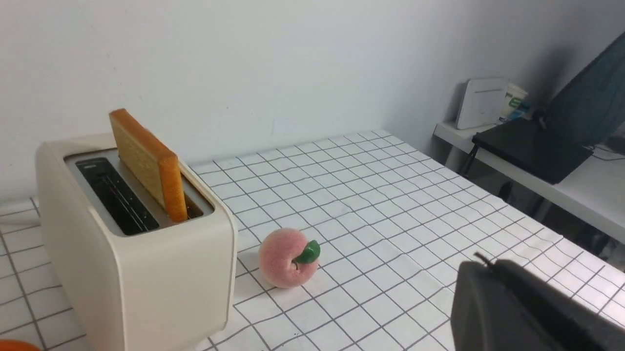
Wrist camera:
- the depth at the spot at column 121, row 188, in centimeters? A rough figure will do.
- 43 centimeters
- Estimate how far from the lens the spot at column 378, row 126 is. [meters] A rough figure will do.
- 1.09 meters
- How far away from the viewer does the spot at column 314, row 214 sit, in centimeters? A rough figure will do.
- 73 centimeters
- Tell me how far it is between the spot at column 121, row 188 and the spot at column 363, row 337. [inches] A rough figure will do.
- 13 inches
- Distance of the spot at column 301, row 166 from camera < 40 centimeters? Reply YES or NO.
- NO
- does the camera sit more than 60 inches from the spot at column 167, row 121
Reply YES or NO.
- NO
